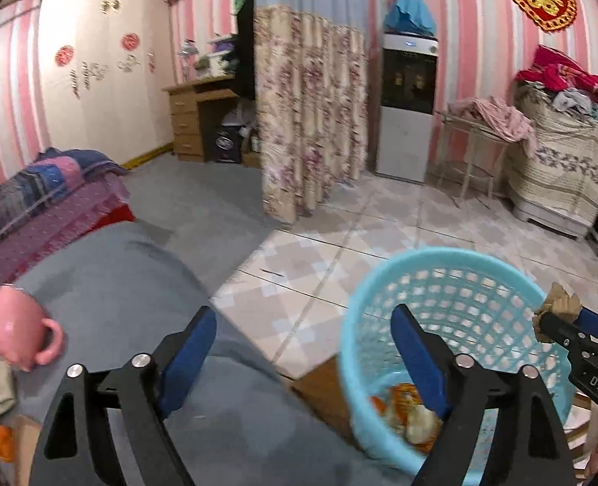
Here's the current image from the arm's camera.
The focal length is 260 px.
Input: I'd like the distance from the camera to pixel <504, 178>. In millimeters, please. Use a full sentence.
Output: Pixel <504, 178> lies at roughly 1431 millimeters from the camera.
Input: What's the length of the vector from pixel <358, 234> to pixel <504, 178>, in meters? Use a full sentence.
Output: Measured in 3D, the distance from pixel <358, 234> to pixel <504, 178> is 1.380 meters.
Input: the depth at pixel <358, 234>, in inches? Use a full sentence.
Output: From the viewpoint of this photo, pixel <358, 234> is 45.5 inches away.
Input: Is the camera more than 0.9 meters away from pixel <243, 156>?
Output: Yes
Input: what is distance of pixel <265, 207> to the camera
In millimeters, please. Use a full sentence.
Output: Along the camera's viewing axis, pixel <265, 207> is 1153 millimeters out.
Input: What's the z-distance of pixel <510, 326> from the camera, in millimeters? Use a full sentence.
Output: Along the camera's viewing axis, pixel <510, 326> is 226 millimeters out.
